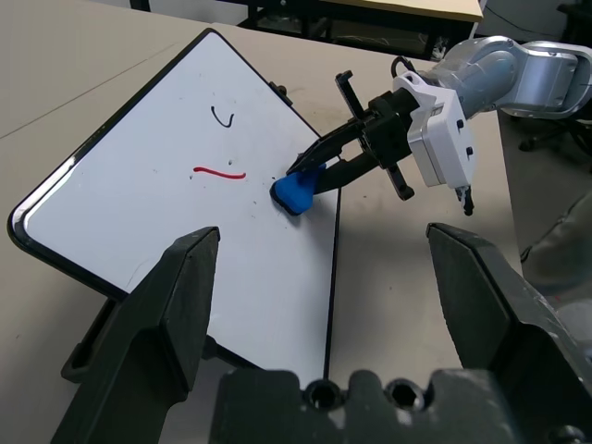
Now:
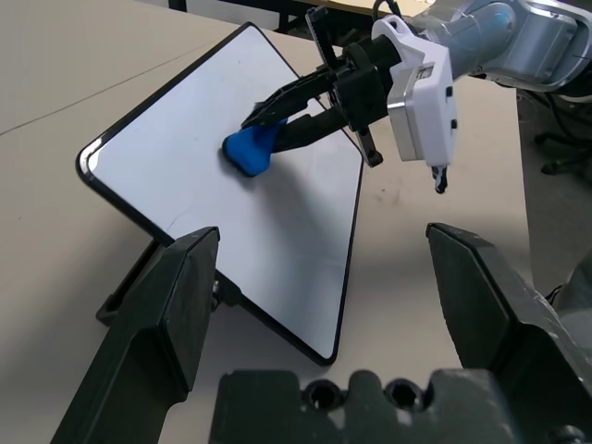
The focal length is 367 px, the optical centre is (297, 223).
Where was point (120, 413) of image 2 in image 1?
on the gripper
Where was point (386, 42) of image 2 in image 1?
moved
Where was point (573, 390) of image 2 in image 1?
on the gripper
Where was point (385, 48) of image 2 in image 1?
moved
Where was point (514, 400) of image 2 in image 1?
on the gripper
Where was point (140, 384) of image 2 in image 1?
on the gripper
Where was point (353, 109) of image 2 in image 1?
moved
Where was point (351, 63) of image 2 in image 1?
moved
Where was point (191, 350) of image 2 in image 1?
on the gripper
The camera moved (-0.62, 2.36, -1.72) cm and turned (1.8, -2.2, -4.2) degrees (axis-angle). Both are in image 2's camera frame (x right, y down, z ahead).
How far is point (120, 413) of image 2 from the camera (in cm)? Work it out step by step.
In image 1: it moves with the camera, so can't triangulate
Depth by eye ≈ 6.3 cm
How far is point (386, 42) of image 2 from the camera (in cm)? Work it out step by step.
In image 1: it moved, so can't triangulate
Depth by eye ≈ 24.3 cm
